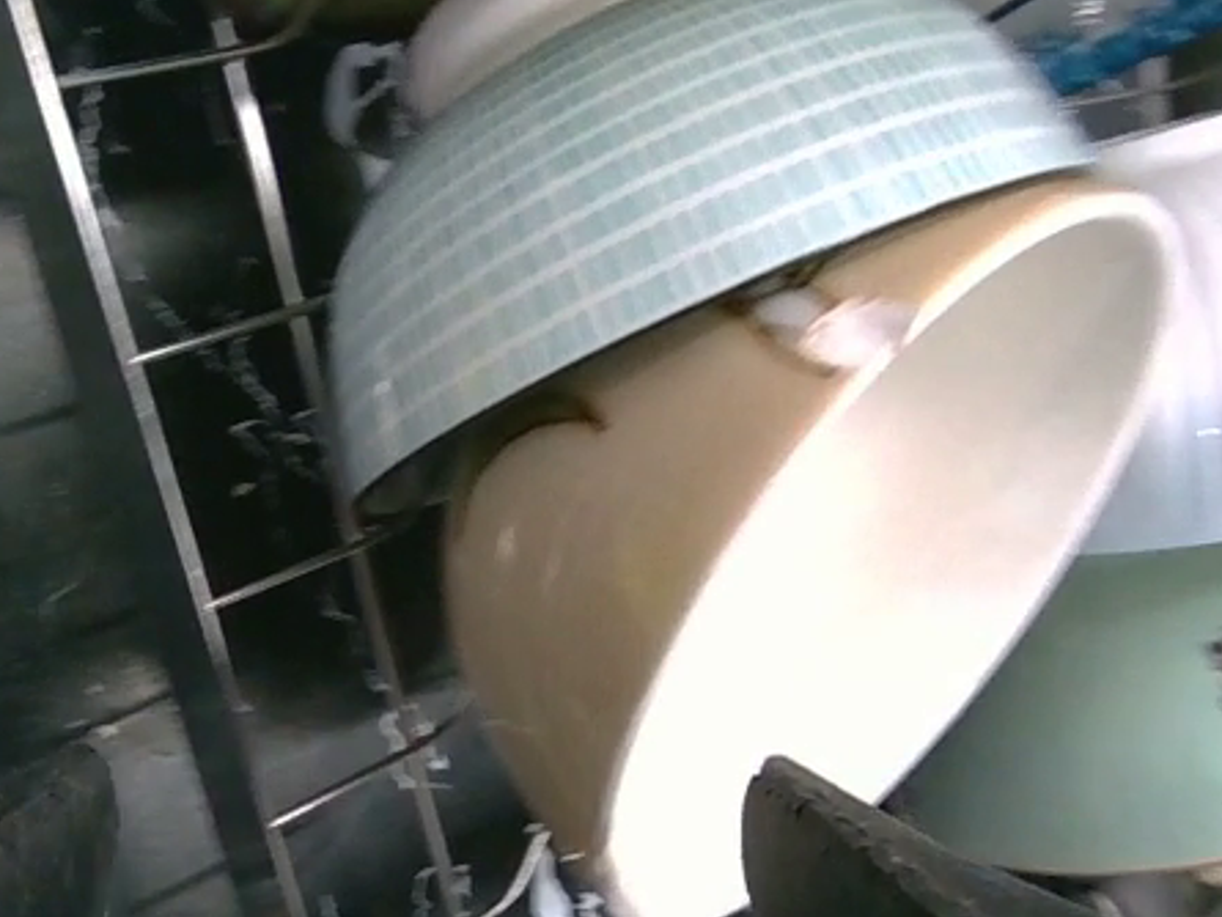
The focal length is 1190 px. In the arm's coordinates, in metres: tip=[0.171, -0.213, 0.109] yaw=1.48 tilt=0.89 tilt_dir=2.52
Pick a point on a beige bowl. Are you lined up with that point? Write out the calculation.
Beige bowl: at (767, 525)
Spot straight below the gripper: (167, 657)
Gap right in the image ≈ 0.018 m
Gap up in the image ≈ 0.032 m
Image right, in the arm's axes = (cos(yaw), sin(yaw)) = (cos(1.48), sin(1.48)) = (0.091, 0.996)
Image up, in the arm's axes = (-sin(yaw), cos(yaw)) = (-0.996, 0.091)
Move = gap right × image right + gap up × image up = 0.018 × (0.091, 0.996) + 0.032 × (-0.996, 0.091) = (-0.030, 0.021) m
Goal = tip + move = (0.171, -0.213) + (-0.030, 0.021) = (0.141, -0.192) m
Length of the move = √((-0.030)² + 0.021²) = 0.037 m
Lined up (within 0.02 m)? 0.037 ≥ 0.02, so no
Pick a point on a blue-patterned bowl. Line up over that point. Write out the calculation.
Blue-patterned bowl: at (784, 105)
Spot straight below the gripper: (167, 657)
Gap right in the image ≈ 0.028 m
Gap up in the image ≈ 0.076 m
Image right, in the arm's axes = (cos(yaw), sin(yaw)) = (cos(1.48), sin(1.48)) = (0.091, 0.996)
Image up, in the arm's axes = (-sin(yaw), cos(yaw)) = (-0.996, 0.091)
Move = gap right × image right + gap up × image up = 0.028 × (0.091, 0.996) + 0.076 × (-0.996, 0.091) = (-0.073, 0.035) m
Goal = tip + move = (0.171, -0.213) + (-0.073, 0.035) = (0.098, -0.178) m
Length of the move = √((-0.073)² + 0.035²) = 0.081 m
Lined up before the move (within 0.02 m)? 0.081 ≥ 0.02, so no
